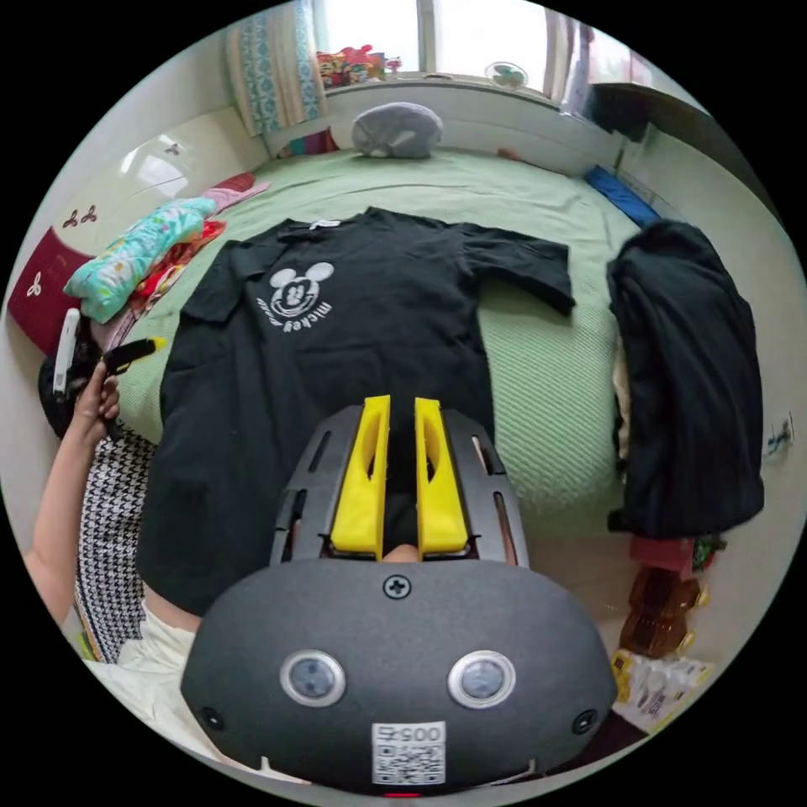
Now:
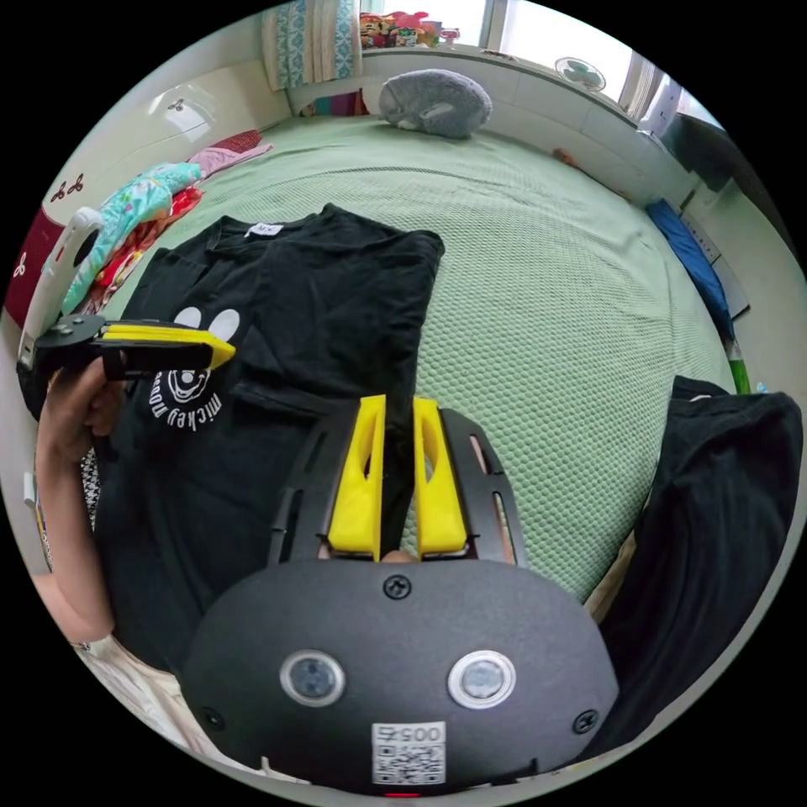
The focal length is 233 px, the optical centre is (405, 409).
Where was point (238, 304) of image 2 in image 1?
[328, 260]
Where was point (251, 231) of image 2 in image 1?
[316, 225]
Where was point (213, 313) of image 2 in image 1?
[308, 268]
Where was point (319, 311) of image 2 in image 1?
[392, 254]
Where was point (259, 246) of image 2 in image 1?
[328, 232]
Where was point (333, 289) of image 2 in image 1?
[396, 245]
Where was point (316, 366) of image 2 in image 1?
[404, 274]
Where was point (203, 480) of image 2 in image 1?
[330, 346]
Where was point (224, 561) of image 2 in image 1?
[357, 392]
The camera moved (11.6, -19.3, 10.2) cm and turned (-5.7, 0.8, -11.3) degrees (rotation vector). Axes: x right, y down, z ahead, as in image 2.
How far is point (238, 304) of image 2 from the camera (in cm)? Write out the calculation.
In image 1: (328, 260)
Lens distortion: too large to triangulate
Depth by eye ≈ 21.9 cm
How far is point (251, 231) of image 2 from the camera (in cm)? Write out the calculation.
In image 1: (316, 225)
Lens distortion: too large to triangulate
Depth by eye ≈ 23.8 cm
